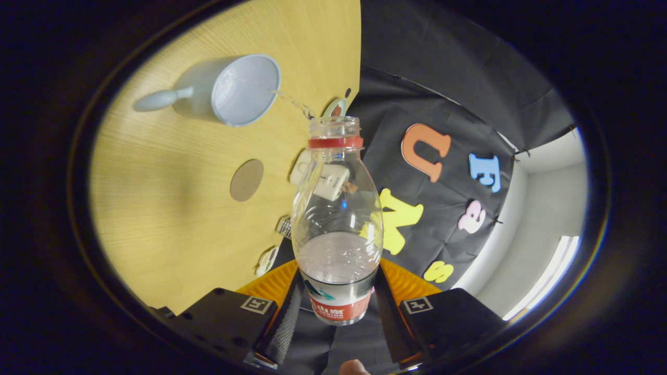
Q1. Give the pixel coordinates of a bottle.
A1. <337, 219>

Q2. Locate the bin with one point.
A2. not visible

